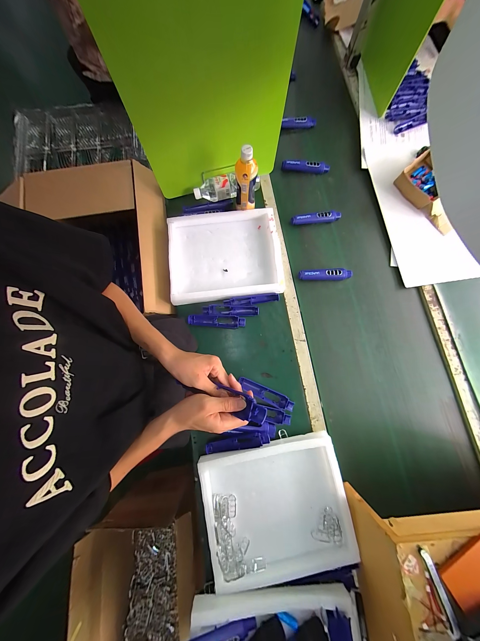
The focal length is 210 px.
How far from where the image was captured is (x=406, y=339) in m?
0.65

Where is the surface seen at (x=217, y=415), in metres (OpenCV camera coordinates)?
(-0.036, 0.149, 0.328)

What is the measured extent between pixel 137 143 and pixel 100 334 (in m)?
0.87

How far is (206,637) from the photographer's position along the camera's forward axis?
42.6 cm

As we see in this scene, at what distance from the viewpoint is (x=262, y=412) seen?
31.9cm

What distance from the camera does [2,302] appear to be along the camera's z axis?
0.22 m

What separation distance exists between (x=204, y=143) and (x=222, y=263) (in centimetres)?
31.7

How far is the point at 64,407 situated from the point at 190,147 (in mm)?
671

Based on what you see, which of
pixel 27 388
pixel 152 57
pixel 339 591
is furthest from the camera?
pixel 339 591

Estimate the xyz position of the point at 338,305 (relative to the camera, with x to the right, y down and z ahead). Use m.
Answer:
(0.318, -0.048, 0.671)

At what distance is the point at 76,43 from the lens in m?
1.00

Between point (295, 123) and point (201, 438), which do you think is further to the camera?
point (295, 123)

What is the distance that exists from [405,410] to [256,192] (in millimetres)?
828

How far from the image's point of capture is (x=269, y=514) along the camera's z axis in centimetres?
53.3

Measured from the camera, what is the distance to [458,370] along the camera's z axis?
630mm

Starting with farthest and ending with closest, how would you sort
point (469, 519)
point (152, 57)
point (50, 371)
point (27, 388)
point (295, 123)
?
1. point (295, 123)
2. point (469, 519)
3. point (152, 57)
4. point (50, 371)
5. point (27, 388)

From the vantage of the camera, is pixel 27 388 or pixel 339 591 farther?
pixel 339 591

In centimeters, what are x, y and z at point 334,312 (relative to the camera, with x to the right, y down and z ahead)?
(30.2, -2.6, 66.9)

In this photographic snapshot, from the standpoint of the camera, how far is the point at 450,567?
0.36m

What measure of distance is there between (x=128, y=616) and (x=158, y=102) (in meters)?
1.64

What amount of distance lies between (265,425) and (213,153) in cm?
78.7

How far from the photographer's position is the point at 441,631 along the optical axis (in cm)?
34.5

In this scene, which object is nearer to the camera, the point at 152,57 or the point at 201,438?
the point at 152,57
